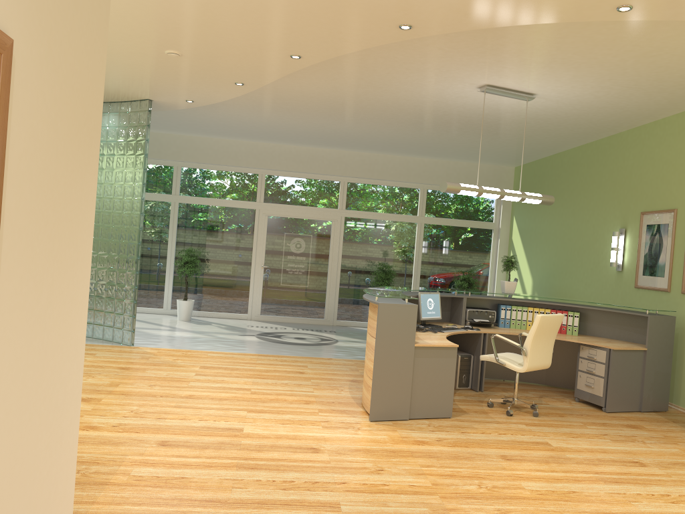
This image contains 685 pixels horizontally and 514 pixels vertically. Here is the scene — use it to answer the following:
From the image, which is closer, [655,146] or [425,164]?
[655,146]

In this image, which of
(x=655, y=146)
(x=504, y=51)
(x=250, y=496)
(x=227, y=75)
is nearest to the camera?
(x=250, y=496)

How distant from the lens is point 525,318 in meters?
7.44

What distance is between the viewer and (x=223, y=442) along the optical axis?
14.8 feet

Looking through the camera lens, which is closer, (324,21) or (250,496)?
(250,496)

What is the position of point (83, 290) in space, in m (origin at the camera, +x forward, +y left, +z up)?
(2.87, 1.25, -0.16)

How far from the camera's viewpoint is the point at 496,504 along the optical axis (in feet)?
12.3

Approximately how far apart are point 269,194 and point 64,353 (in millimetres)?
9282

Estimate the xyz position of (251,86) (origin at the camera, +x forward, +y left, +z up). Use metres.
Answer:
(6.95, 1.06, 1.99)

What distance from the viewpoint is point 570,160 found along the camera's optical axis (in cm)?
982

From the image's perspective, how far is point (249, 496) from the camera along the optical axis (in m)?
3.57

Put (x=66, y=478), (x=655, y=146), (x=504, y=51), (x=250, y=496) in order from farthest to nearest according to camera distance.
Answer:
(x=655, y=146) > (x=504, y=51) > (x=250, y=496) > (x=66, y=478)

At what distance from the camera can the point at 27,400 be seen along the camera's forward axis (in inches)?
90.4

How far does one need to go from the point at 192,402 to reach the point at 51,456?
9.71 ft

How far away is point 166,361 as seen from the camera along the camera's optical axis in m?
7.24

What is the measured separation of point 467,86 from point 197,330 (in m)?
5.91

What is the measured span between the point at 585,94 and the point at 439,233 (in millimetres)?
5690

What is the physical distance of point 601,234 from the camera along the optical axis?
872 centimetres

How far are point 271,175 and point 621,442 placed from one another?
8.22 metres

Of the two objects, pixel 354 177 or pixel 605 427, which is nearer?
pixel 605 427

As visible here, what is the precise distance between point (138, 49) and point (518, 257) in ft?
27.0

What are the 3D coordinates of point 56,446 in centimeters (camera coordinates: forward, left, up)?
(266, 128, -85)

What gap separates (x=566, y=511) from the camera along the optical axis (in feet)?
12.2
